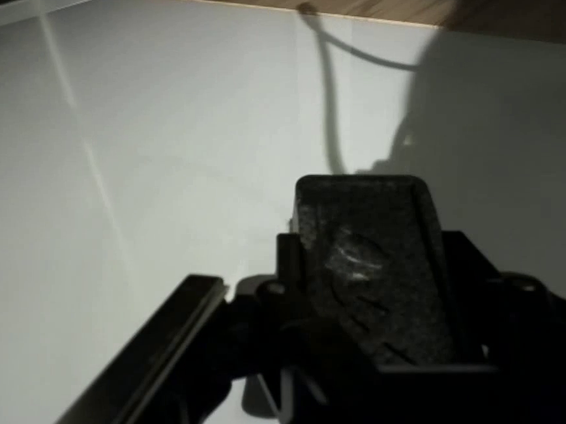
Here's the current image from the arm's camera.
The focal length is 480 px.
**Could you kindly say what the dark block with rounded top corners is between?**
It is between the black parts of the gripper.

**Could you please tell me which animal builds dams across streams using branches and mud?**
Beavers build dams across streams using branches and mud.

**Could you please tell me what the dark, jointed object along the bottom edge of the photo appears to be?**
It appears to be part of the robot's gripper.

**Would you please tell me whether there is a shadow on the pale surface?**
Yes, there is.

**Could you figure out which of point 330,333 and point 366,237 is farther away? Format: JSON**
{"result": "point 366,237"}

